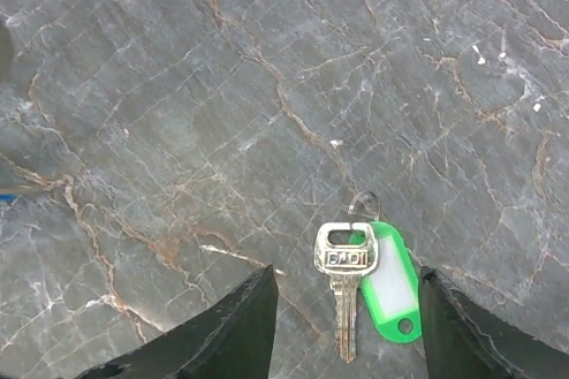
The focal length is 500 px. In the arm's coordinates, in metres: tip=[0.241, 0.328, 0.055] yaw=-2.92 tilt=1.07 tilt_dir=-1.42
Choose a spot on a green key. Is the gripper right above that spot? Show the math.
Green key: at (389, 285)
Where the gripper would land: (333, 286)
Offset right in the image: about 0.022 m
Offset up in the image: about 0.001 m
Image right, in the arm's axes = (cos(yaw), sin(yaw)) = (cos(-2.92), sin(-2.92)) = (-0.976, -0.220)
Image up, in the arm's axes = (-sin(yaw), cos(yaw)) = (0.220, -0.976)
Move = offset right * image right + offset up * image up = 0.022 * (-0.976, -0.220) + 0.001 * (0.220, -0.976) = (-0.021, -0.006) m
Target = tip + move = (0.241, 0.328) + (-0.021, -0.006) = (0.220, 0.322) m
Distance to move = sqrt((-0.021)^2 + (-0.006)^2) = 0.022 m
Lined up (within 0.02 m)? 0.022 >= 0.02, so no
